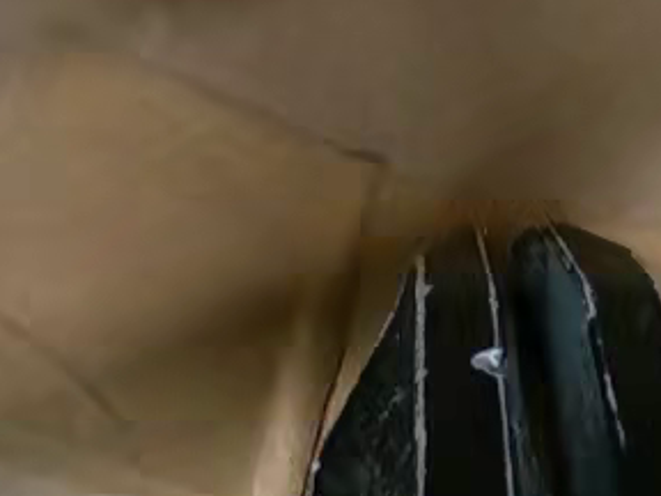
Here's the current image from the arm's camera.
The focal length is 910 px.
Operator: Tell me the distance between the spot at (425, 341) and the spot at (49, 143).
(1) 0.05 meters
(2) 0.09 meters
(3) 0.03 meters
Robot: (1) 0.05 meters
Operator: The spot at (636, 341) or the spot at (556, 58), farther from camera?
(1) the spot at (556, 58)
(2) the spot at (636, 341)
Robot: (1) the spot at (556, 58)
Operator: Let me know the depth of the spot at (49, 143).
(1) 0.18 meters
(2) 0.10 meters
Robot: (2) 0.10 meters
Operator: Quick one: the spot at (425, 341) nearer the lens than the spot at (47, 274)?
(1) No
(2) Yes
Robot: (2) Yes
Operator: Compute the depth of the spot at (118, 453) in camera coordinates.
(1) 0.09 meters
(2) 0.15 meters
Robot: (1) 0.09 meters
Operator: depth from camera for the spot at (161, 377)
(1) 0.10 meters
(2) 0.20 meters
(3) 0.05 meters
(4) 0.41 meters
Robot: (1) 0.10 meters
